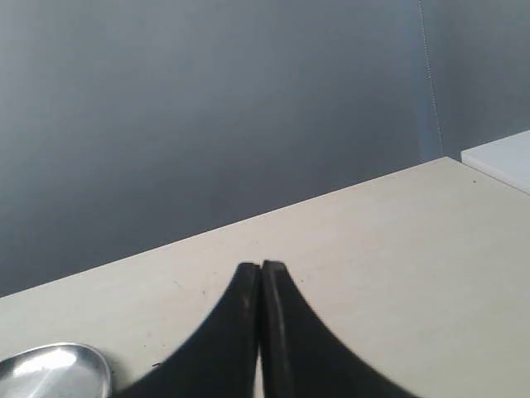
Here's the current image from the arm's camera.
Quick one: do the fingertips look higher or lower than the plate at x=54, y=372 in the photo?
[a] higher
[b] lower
[a] higher
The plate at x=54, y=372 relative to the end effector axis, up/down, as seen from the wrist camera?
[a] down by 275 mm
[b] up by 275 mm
[a] down by 275 mm
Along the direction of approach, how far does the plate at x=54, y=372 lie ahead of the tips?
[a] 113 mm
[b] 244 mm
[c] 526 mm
[b] 244 mm
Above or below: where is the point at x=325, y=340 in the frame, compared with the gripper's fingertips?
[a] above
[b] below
[b] below
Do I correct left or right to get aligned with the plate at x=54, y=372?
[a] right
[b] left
[b] left
